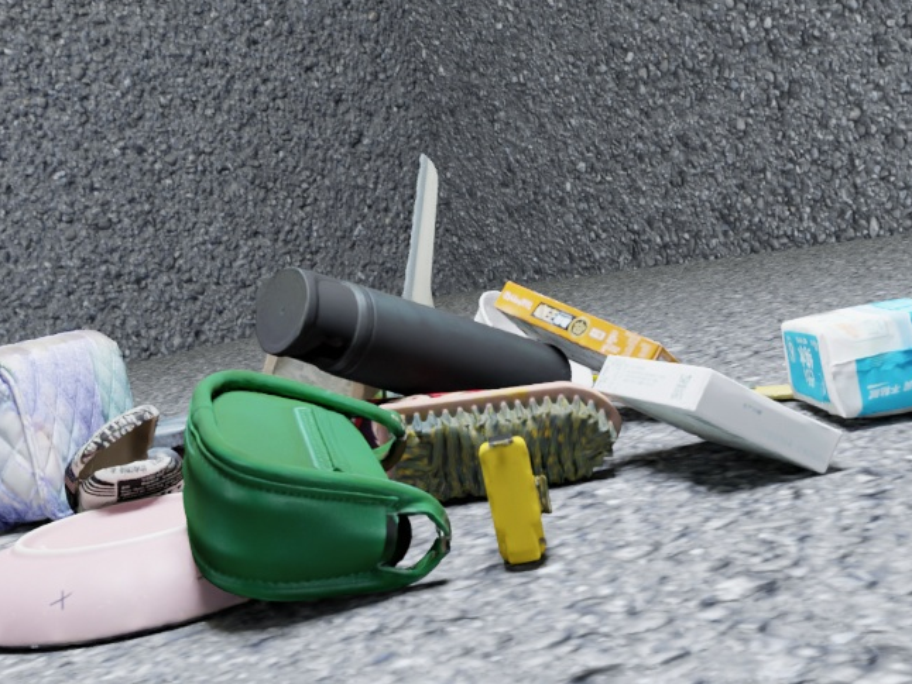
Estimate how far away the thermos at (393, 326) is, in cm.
91.5
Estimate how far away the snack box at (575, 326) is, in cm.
97.2
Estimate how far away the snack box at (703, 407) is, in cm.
73.8
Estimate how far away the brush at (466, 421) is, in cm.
78.0
